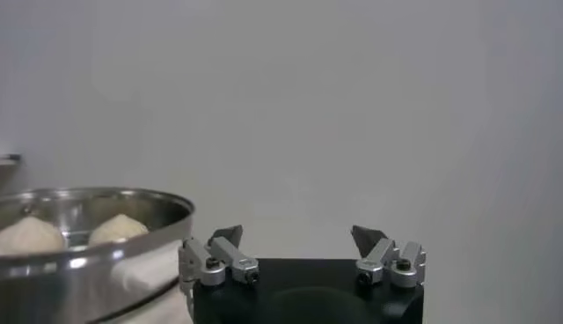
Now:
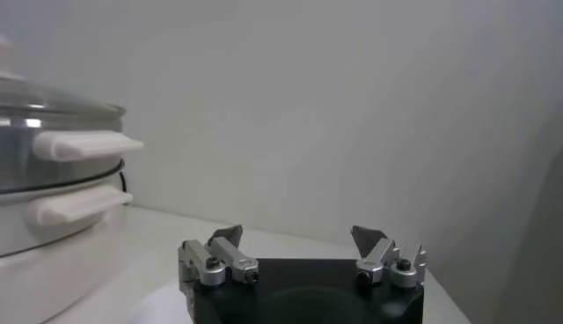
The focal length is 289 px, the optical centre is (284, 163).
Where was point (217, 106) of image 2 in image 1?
[283, 181]
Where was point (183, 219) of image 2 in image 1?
hidden
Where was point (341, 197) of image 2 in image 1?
[427, 278]
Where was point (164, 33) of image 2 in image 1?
[232, 115]
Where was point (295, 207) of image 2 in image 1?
hidden
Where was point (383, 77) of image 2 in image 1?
[467, 139]
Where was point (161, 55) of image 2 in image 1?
[230, 135]
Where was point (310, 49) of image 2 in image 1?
[376, 117]
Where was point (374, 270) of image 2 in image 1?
on the gripper
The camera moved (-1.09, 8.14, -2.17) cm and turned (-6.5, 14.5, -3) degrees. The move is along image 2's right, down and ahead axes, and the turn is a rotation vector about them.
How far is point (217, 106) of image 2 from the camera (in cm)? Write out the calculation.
Same point in image 1: (283, 181)
Lens distortion: small
With the camera's turn undone = (283, 181) rotated by (6.5, -14.5, 3) degrees = (208, 146)
Shift in y = 146 - 106 = 40 px
Pixels from centre = 146 - 163 = -17 px
Depth = (focal length × move down - pixels from centre × move ahead) / shift = (289 × 8.14 - (-17) × (-2.17)) / 40 = (2352.46 - 36.89) / 40 = 2315.57 / 40 = 57.9 cm
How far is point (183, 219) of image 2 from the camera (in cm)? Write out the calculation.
Same point in image 1: hidden, so can't triangulate
Depth by eye ≈ 61.1 cm
